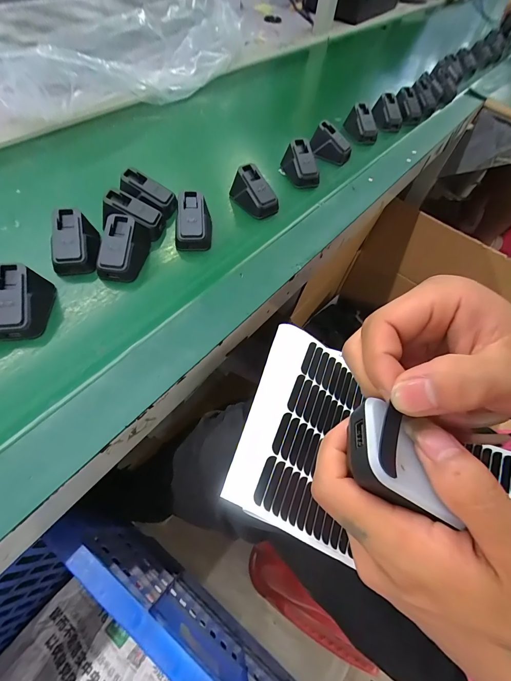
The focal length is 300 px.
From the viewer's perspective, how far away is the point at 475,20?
1203 millimetres

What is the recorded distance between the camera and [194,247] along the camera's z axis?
0.366m

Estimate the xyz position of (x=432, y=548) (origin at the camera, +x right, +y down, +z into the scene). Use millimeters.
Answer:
(69, 81, 117)

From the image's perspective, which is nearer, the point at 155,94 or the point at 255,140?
the point at 155,94

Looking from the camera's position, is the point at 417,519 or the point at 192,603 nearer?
the point at 417,519

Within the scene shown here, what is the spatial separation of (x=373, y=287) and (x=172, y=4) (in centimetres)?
81.8

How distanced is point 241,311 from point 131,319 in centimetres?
11.4

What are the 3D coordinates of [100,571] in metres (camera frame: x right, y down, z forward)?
(-0.139, 0.207, 0.270)

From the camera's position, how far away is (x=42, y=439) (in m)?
0.236

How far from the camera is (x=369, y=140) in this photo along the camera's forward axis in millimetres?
524

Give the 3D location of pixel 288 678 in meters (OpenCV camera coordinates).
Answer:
(0.056, 0.574, 0.512)

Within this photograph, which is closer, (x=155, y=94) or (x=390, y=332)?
(x=390, y=332)

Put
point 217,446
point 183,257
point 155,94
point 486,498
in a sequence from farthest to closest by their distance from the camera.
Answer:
1. point 155,94
2. point 183,257
3. point 217,446
4. point 486,498

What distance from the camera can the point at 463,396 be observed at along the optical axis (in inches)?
4.86

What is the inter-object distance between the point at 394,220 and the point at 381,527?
814mm

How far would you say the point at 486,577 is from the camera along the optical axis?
0.367 ft

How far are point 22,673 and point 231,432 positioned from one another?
519 millimetres

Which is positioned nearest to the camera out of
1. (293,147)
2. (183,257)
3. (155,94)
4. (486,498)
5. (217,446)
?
(486,498)

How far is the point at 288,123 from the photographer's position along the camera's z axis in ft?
2.258

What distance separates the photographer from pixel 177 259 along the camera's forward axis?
36.2 centimetres

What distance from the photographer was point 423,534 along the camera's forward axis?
0.394ft

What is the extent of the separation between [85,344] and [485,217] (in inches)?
69.81

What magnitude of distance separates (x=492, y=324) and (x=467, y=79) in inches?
35.11
